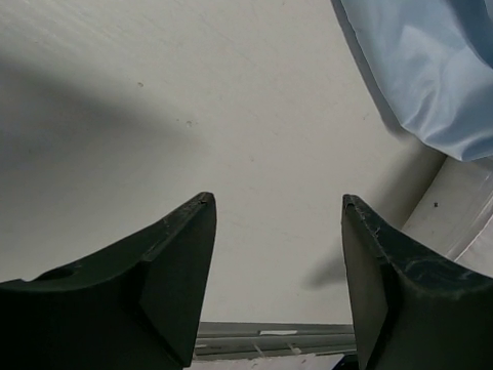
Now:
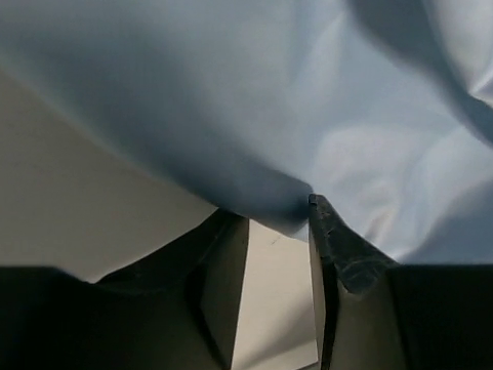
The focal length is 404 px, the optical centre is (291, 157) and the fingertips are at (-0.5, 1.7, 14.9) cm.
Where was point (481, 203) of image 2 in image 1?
[483, 97]
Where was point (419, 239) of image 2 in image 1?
[451, 119]
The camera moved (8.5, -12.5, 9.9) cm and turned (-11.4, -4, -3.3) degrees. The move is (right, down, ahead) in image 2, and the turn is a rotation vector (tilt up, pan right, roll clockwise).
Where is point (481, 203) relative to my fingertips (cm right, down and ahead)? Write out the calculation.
Match in image 1: (483, 97)
Lens distortion: small
Corrected for the turn = (483, 97) rotated by (11.4, 4, 3.3) degrees = (536, 20)
Shift in y = 20 - 203 = -183 px
Pixels from centre = 20 - 157 = -137 px
Depth = (focal length · move down - pixels from centre · move ahead) / shift = (404 · (-12.5) - (-137) · 9.9) / (-183) = (-5050 - (-1356.3)) / (-183) = -3693.7 / (-183) = 20.2 cm
Right of the camera = (x - centre x) · depth / focal length = (481 - 291) · 20.2 / 404 = 9.5 cm
Down from the camera = (y - centre y) · depth / focal length = (203 - 157) · 20.2 / 404 = 2.3 cm
From the fingertips = (right, down, depth) - fingertips = (9.5, 2.3, 20.2) - (-0.5, 1.7, 14.9) = (10.0, 0.6, 5.3) cm
Would the fingertips close on that exact spot? no
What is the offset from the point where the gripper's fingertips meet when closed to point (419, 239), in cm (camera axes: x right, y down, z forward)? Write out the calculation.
Match in image 1: (451, 119)
Lens distortion: small
Corrected for the turn = (451, 119) rotated by (11.4, 4, 3.3) degrees = (496, 44)
Shift in y = 44 - 239 = -195 px
Pixels from centre = 44 - 157 = -113 px
Depth = (focal length · move down - pixels from centre · move ahead) / shift = (404 · (-12.5) - (-113) · 9.9) / (-195) = (-5050 - (-1118.7)) / (-195) = -3931.3 / (-195) = 20.2 cm
Right of the camera = (x - centre x) · depth / focal length = (419 - 291) · 20.2 / 404 = 6.4 cm
Down from the camera = (y - centre y) · depth / focal length = (239 - 157) · 20.2 / 404 = 4.1 cm
From the fingertips = (right, down, depth) - fingertips = (6.4, 4.1, 20.2) - (-0.5, 1.7, 14.9) = (6.9, 2.4, 5.3) cm
Would the fingertips close on that exact spot? no
